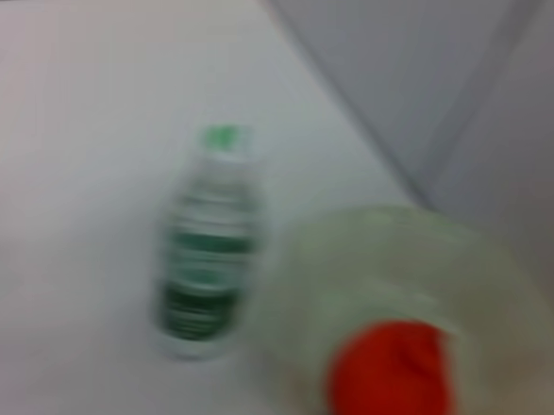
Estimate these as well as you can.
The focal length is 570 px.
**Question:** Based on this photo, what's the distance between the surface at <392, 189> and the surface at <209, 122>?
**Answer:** It's about 18.8 cm.

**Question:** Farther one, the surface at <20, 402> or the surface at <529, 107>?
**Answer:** My answer is the surface at <529, 107>.

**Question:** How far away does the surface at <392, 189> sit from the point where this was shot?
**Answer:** Estimated at 54.1 cm.

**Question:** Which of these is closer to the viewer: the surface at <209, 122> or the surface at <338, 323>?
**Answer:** The surface at <338, 323>.

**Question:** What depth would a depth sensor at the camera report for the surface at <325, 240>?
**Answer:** Looks like 41.7 cm.

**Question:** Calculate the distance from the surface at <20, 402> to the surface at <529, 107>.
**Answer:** 40.1 cm or so.

